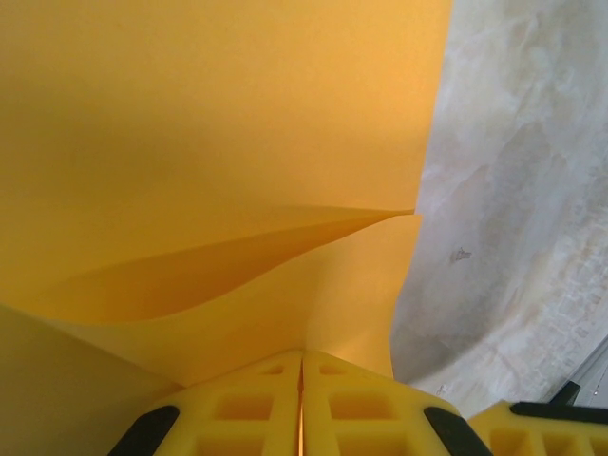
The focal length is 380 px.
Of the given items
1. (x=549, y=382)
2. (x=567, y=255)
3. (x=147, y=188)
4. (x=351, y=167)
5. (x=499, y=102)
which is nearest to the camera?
(x=147, y=188)

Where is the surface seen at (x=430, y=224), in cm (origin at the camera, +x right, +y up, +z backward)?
(3.9, 0.2, -11.0)

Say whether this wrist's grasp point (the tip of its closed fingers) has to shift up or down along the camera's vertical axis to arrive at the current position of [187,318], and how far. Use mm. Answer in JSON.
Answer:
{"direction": "up", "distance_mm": 18}

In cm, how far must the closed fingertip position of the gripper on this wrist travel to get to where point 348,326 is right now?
1.7

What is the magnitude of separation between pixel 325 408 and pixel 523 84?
113 millimetres

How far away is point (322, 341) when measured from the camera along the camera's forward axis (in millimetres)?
97

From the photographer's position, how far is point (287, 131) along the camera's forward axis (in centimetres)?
7.0

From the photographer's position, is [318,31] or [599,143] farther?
[599,143]

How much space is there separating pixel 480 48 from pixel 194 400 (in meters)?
0.105

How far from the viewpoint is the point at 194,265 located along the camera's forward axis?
6.7 cm

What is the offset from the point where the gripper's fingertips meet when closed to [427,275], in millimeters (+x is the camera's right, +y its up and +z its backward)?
(41, 20, -26)

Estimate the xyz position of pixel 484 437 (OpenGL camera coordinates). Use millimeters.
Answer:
(48, -52, -94)

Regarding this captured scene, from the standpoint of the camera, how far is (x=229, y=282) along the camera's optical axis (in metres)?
0.073

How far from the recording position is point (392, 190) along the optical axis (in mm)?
94

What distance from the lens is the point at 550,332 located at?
0.256 metres

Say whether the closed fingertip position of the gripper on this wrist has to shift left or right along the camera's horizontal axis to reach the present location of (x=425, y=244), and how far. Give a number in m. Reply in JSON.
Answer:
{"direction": "right", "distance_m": 0.037}

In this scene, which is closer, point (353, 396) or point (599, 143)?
point (353, 396)

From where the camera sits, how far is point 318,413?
62mm

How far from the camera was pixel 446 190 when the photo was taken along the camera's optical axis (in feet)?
0.355

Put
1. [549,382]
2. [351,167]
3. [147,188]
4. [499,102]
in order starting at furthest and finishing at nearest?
[549,382] → [499,102] → [351,167] → [147,188]

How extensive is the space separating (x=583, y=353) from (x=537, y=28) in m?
0.396

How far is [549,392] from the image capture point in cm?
33.8

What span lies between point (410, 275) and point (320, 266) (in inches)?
1.55

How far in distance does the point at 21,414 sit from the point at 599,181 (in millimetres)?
259

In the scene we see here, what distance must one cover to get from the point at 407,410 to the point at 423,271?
6.1 centimetres

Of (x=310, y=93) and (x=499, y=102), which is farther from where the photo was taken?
(x=499, y=102)

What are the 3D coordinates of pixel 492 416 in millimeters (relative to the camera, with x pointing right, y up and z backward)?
(52, -50, -100)
